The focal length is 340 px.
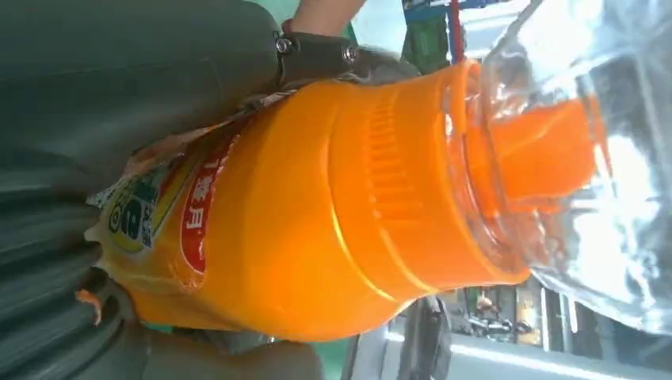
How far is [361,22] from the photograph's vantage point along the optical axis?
3.041 ft
